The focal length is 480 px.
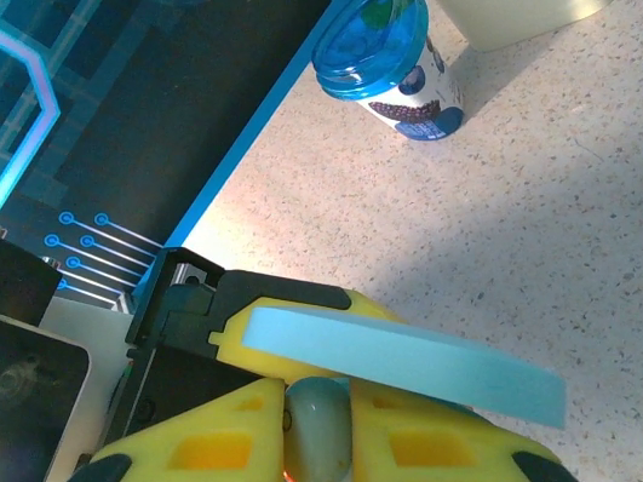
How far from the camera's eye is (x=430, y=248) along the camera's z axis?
1.187 feet

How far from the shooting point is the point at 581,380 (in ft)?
0.853

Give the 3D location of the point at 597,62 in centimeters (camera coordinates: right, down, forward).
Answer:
(19.4, -12.6, 33.0)

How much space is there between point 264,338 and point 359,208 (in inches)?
13.99

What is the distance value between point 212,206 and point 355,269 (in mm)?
285

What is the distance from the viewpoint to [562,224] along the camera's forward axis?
0.302 m

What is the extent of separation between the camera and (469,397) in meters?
0.067

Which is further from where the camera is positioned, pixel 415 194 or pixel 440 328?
pixel 415 194

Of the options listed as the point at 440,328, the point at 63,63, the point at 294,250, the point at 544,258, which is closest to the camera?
the point at 544,258

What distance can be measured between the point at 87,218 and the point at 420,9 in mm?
503

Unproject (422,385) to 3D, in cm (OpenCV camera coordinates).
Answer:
(1.4, 2.0, 6.8)

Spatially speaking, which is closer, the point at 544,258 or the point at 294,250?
the point at 544,258

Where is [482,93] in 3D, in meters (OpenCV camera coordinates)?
(0.133, -0.121, 0.388)

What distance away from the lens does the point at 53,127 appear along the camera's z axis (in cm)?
55.8

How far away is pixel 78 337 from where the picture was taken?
133 mm

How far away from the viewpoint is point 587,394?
25.6cm

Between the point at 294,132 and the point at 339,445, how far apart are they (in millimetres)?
504

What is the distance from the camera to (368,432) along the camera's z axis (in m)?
0.070

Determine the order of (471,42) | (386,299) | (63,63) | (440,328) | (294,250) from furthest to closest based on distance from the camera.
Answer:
1. (63,63)
2. (294,250)
3. (471,42)
4. (386,299)
5. (440,328)

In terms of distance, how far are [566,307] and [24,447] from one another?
27.5 cm

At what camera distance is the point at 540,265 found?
30.1cm

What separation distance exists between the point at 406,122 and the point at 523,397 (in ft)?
1.104

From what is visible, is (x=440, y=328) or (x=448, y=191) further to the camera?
(x=448, y=191)
